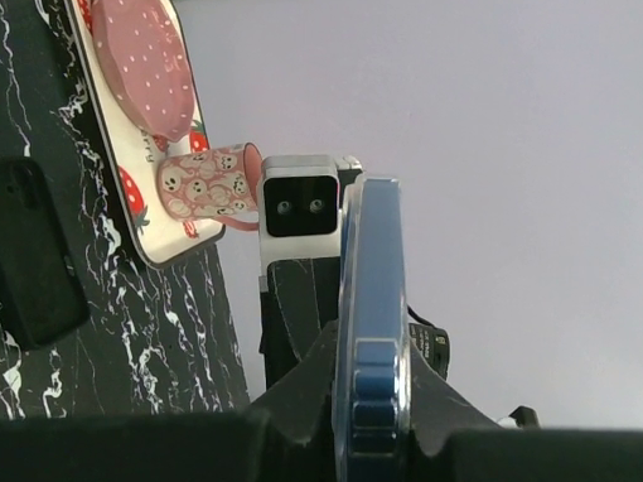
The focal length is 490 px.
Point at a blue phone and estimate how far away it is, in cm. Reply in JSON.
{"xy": [372, 374], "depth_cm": 7.5}
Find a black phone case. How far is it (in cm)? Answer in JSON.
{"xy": [30, 273], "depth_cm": 39.9}
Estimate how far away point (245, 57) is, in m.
0.796
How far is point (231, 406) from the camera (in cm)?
74.7
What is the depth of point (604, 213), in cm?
79.4
